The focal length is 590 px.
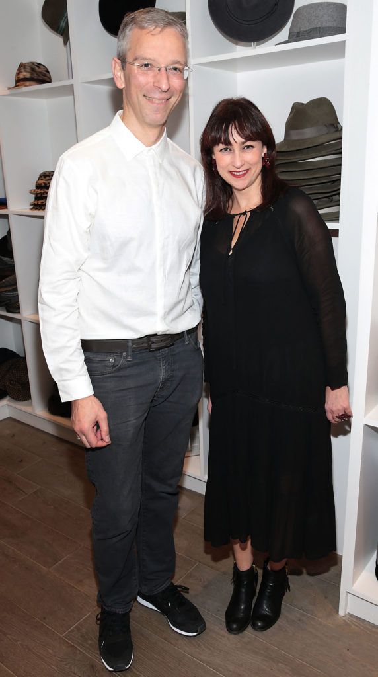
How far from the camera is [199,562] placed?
2275mm

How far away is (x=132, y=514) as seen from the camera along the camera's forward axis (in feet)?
5.69

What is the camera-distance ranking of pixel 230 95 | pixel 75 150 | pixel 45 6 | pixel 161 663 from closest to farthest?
pixel 75 150, pixel 161 663, pixel 230 95, pixel 45 6

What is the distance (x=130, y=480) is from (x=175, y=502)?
0.29 meters

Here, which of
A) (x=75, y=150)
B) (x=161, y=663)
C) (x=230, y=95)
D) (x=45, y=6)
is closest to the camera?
(x=75, y=150)

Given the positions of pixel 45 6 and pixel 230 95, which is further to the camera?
pixel 45 6

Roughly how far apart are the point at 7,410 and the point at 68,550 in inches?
56.2

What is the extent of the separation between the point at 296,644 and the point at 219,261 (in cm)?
123

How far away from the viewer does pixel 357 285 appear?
6.64ft

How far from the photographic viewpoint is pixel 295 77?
2186 mm

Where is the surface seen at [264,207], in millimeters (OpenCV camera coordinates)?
(205, -358, 1613)

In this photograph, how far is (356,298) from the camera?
6.70ft

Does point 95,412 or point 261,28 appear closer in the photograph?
point 95,412

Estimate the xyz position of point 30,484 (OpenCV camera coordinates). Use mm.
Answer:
(-776, 711, 2875)

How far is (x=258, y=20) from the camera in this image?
2055 mm

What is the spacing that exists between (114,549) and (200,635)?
1.52 feet

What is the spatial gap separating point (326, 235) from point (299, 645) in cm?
128

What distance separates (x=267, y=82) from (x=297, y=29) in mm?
338

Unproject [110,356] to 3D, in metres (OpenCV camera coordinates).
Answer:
(-0.21, 0.05, 1.60)

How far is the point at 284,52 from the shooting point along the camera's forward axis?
1945mm

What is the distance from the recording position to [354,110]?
6.07 feet

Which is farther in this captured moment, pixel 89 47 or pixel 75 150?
pixel 89 47

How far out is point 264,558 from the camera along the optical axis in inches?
88.0
